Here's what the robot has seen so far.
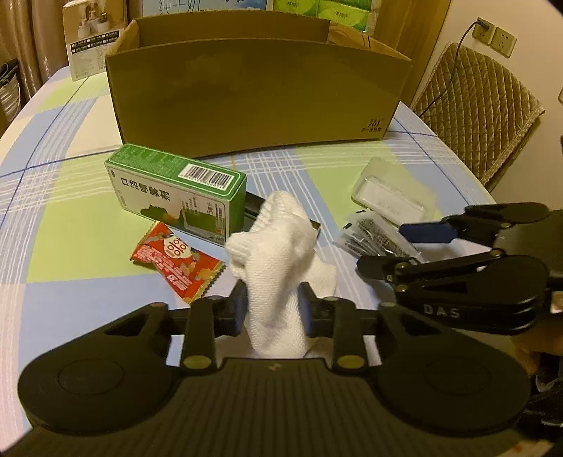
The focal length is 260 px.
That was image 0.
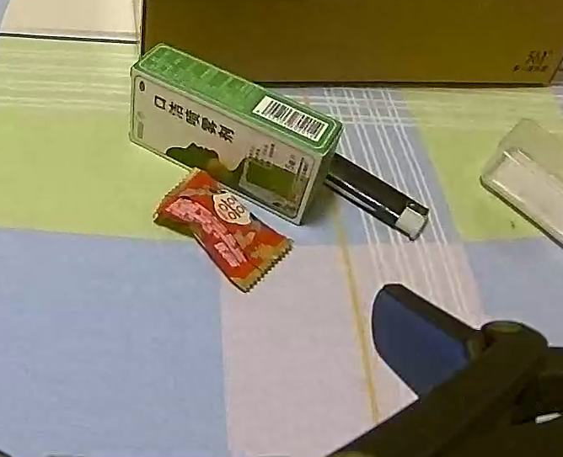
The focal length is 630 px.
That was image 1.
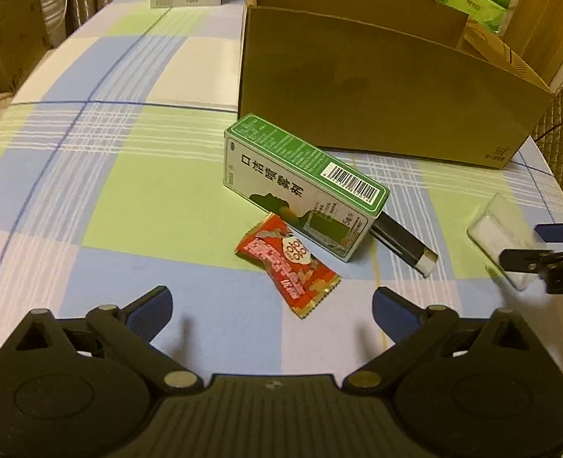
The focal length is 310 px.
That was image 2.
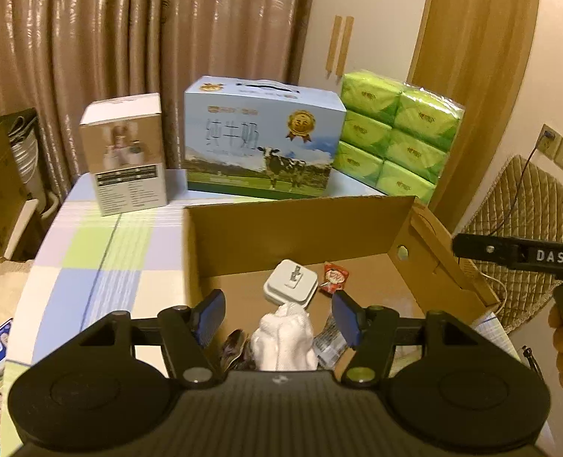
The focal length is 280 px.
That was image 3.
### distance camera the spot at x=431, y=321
82 millimeters

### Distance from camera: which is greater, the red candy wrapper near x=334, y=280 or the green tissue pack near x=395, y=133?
the green tissue pack

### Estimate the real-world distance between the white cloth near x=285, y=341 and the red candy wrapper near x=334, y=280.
165 millimeters

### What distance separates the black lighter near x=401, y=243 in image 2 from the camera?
233 millimeters

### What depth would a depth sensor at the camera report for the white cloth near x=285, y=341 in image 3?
249 millimeters

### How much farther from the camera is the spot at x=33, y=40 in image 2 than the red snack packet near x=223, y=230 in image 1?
438 millimeters

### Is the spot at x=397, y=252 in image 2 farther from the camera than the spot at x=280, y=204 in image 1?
no

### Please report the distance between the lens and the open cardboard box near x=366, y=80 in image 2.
221 millimeters

